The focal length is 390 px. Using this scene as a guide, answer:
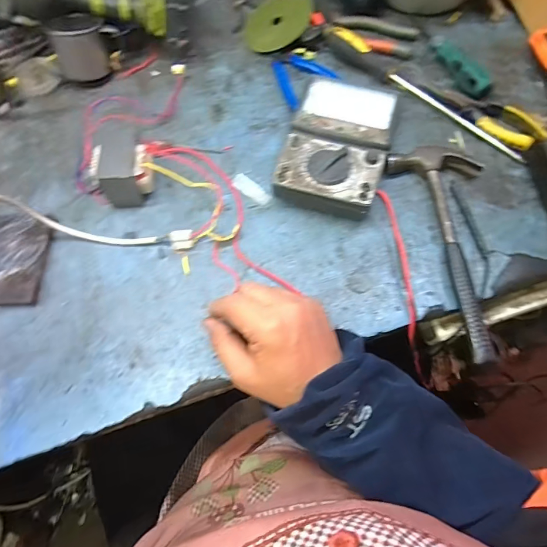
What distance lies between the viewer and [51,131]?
511 mm

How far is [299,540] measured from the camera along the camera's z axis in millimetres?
229

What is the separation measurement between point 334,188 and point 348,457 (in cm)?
25.5

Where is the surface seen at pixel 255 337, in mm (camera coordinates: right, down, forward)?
(-14, 51, 316)

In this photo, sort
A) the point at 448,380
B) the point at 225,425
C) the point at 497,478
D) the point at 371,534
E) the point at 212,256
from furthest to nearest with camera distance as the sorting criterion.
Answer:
the point at 448,380
the point at 225,425
the point at 212,256
the point at 497,478
the point at 371,534

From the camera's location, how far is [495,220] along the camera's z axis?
0.431 metres

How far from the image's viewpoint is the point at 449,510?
0.303 m

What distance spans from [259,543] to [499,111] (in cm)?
52.3

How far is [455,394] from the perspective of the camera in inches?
42.90

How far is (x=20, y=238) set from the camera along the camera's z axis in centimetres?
43.2

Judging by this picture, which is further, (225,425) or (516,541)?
(225,425)

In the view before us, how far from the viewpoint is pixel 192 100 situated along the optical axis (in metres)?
0.522

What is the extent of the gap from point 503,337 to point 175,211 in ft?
3.563

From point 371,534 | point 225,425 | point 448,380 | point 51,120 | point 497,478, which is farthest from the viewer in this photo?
point 448,380

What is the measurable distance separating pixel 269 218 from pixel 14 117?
37.1 cm

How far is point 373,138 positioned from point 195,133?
0.224 metres

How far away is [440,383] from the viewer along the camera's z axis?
1.107m

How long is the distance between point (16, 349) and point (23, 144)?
27.1 cm

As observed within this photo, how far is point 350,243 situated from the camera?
0.427 m

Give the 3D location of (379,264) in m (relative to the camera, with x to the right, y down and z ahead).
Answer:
(0.114, -0.010, 0.419)

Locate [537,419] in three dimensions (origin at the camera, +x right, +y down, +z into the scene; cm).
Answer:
(75.7, 41.9, 111.7)

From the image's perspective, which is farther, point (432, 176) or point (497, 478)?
point (432, 176)

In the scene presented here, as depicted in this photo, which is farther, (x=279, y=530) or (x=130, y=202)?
(x=130, y=202)
